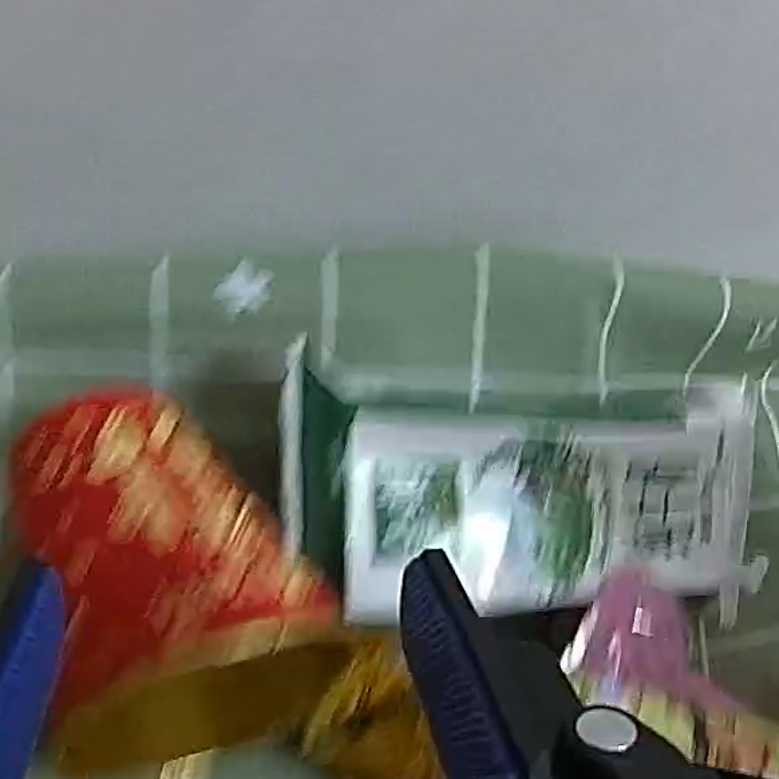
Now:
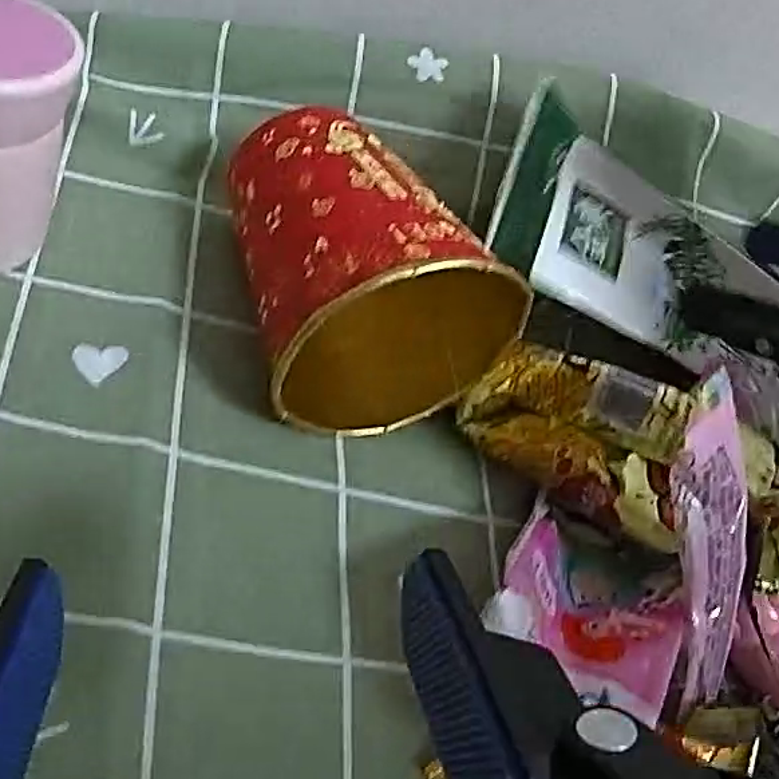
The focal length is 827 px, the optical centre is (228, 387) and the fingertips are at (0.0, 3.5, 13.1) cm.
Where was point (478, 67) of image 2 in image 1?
[310, 277]
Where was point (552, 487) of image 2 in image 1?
out of view
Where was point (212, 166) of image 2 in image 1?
[5, 460]
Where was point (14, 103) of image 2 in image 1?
out of view
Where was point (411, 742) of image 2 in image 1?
out of view
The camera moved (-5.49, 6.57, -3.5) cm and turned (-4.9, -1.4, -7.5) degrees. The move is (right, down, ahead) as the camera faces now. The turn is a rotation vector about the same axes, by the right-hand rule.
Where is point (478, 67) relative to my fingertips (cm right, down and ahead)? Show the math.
Match in image 1: (310, 277)
Lens distortion: too large to triangulate
Depth ~ 27.2 cm
Right of the camera ~ 9.0 cm
Down from the camera ~ -11.5 cm
Offset = (right, down, depth) - fingertips = (9.0, -11.5, 27.2) - (0.0, 3.5, 13.1) = (9.0, -15.0, 14.1) cm
Between the fingers? no
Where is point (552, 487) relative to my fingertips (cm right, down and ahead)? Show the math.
Match in image 1: out of view, so can't triangulate
Depth ~ 23.1 cm
Right of the camera ~ 9.6 cm
Down from the camera ~ 3.0 cm
Offset = (right, down, depth) - fingertips = (9.6, 3.0, 23.1) - (0.0, 3.5, 13.1) = (9.6, -0.5, 10.0) cm
Between the fingers? no
